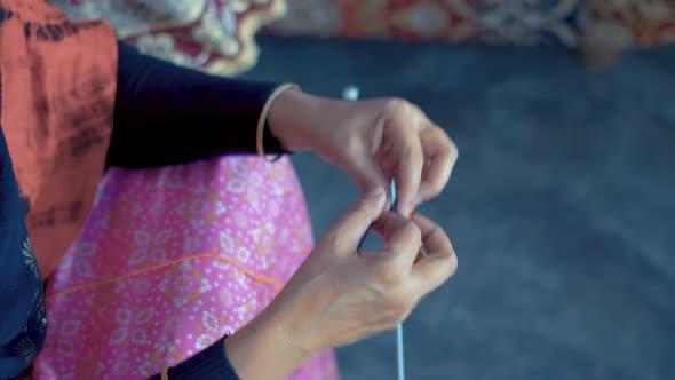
If I'm looking through this camera, how far away is the gold bangle at [264, 120]? Answer in inches. Roughly is fine.
Answer:
Around 37 inches
